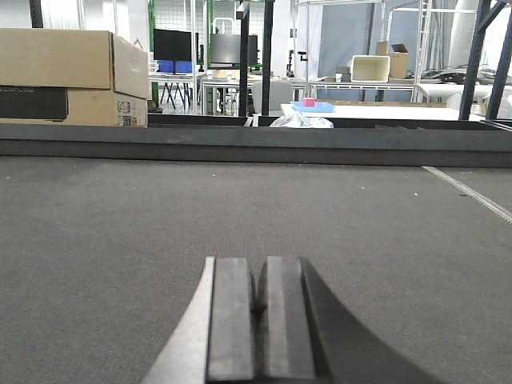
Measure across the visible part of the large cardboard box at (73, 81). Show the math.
Real span ≈ 20.9 cm
Endpoints: (72, 124), (75, 30)
Span in the image = √((75 - 72)² + (124 - 30)²) = 94 px
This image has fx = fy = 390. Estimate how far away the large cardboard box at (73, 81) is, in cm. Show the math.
Depth = focal length × real span / span in the image = 390 × 20.9 / 94 = 86.7 cm
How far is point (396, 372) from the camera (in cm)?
6.8
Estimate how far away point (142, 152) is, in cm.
91.9
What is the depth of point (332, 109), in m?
2.088
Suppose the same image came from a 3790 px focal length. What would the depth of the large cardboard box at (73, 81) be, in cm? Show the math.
Depth = focal length × real span / span in the image = 3790 × 20.9 / 94 = 842.7 cm
